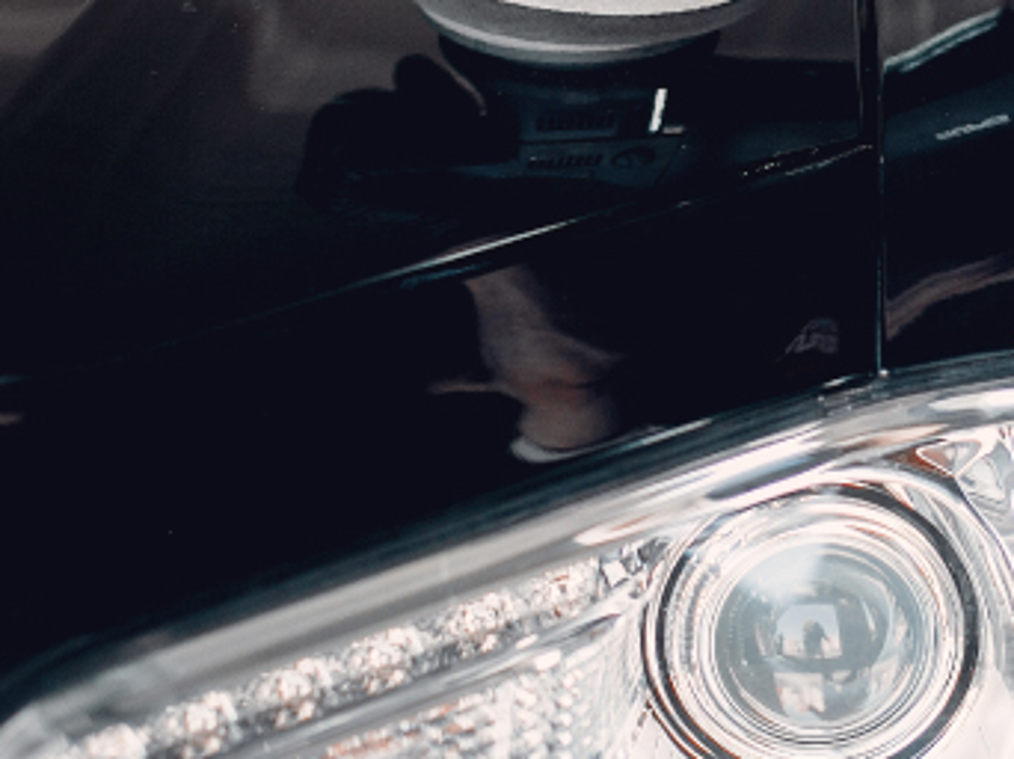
From this vantage point, how far off is the projector headlight lens at pixel (813, 641)? Report lengths in m. Number only.
0.779

If you stretched a string from the projector headlight lens at pixel (813, 641) straight to pixel (701, 297), how long would it be? Report lengths in m. Number only.
0.112

For this image, determine the depth of pixel (203, 496). Report lengths in m. Number only.
0.742

